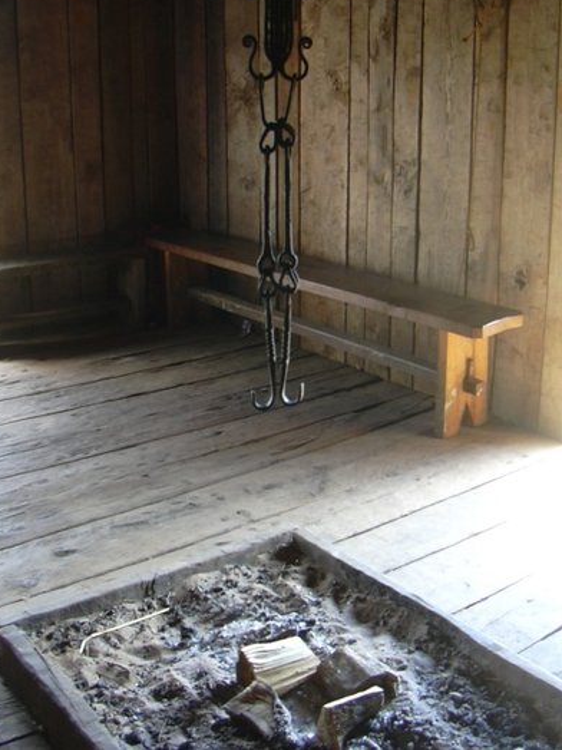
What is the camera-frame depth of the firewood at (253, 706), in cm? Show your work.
Edge pixels: (227, 701), (275, 733)
Actual size across the line of sight: about 12.6 cm
Size in pixels = sqrt((275 - 227)^2 + (733 - 701)^2) = 58 px
Focal length: about 1060 px
Distance = focal length * actual size / size in pixels = 1060 * 12.6 / 58 = 230.3 cm
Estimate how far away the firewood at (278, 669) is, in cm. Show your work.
Edge pixels: (236, 674), (319, 659)
Actual size across the line of sight: about 19.5 cm
Size in pixels = sqrt((319 - 236)^2 + (674 - 659)^2) = 84 px
Distance = focal length * actual size / size in pixels = 1060 * 19.5 / 84 = 246.1 cm
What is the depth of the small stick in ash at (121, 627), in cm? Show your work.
Edge pixels: (77, 650), (168, 606)
Actual size across the line of sight: about 25.6 cm
Size in pixels = sqrt((168 - 77)^2 + (650 - 606)^2) = 101 px
Distance = focal length * actual size / size in pixels = 1060 * 25.6 / 101 = 268.7 cm
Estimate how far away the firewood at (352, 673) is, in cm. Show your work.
Edge pixels: (316, 675), (396, 675)
Actual size across the line of sight: about 18.0 cm
Size in pixels = 396 - 316 = 80 px
Distance = focal length * actual size / size in pixels = 1060 * 18.0 / 80 = 238.5 cm
